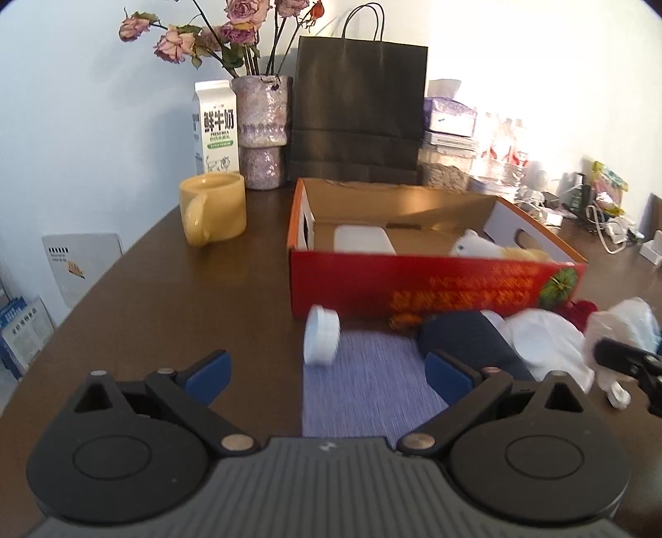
Of point 255,409 and point 357,302, the camera is farther from point 357,302.
The picture puts point 509,102 at a depth of 0.59 m.
The distance of point 477,366 from point 509,102 is about 0.73 m.
The estimated depth of point 563,345 from the camera is 0.21 m.
Relative to the camera, point 153,59 sits at a depth of 0.53 m.
Measured in 3D, the distance from point 255,409 to point 153,59 is 0.81 m.
The scene depth at point 116,242 is 0.79 m.
Point 477,366 sits 0.19 m from the camera.
